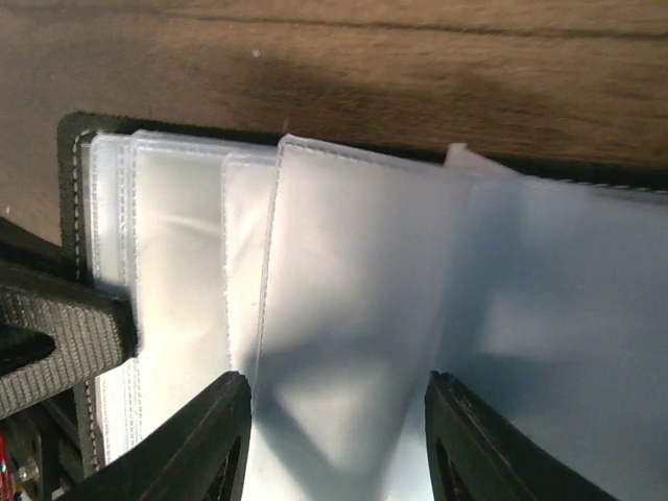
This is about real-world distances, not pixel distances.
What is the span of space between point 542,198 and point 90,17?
7.38 inches

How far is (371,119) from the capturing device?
0.10 meters

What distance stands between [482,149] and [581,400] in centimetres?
5.4

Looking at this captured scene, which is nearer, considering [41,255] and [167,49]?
[41,255]

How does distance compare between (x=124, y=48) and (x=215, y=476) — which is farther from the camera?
(x=124, y=48)

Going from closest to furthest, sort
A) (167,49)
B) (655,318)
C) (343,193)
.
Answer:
(655,318) < (343,193) < (167,49)

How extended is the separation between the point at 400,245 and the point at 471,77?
0.04 m

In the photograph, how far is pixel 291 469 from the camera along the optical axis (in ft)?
0.34

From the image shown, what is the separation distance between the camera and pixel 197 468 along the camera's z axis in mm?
63

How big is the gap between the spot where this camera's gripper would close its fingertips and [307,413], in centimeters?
1.1

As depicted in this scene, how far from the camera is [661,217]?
6.9cm

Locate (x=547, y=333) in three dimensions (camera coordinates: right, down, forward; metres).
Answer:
(0.043, 0.017, 0.081)

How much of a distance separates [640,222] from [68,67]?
0.22 meters

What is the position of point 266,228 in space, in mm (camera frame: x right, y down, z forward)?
(-15, -5, 93)

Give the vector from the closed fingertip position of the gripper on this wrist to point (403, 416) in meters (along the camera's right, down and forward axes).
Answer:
(0.016, 0.006, 0.003)

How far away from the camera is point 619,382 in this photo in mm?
76

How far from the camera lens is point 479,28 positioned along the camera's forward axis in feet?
0.27

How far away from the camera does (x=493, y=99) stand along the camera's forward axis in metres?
0.08

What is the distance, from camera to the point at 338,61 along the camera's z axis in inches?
4.06

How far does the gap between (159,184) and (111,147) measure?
1.2 cm

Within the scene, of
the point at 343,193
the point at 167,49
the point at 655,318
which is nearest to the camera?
the point at 655,318

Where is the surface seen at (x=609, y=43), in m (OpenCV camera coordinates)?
(0.049, -0.037, 0.072)

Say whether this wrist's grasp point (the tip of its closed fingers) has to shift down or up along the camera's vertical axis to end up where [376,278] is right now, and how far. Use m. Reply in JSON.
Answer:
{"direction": "up", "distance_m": 0.028}

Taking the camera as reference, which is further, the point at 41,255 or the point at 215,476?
the point at 41,255

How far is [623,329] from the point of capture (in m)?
0.07

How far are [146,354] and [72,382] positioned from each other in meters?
0.02

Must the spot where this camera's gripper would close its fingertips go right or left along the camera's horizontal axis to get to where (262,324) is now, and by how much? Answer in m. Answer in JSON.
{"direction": "left", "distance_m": 0.018}
